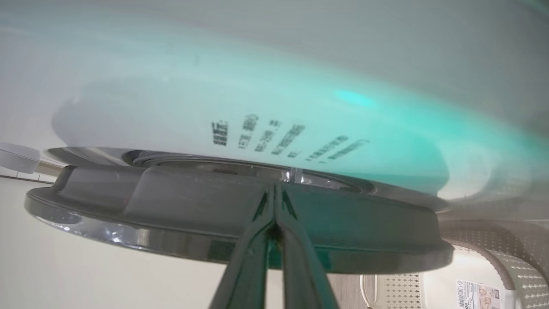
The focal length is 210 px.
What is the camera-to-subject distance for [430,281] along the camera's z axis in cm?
51.5

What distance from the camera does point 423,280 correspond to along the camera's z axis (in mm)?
534

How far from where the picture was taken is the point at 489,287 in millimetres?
392
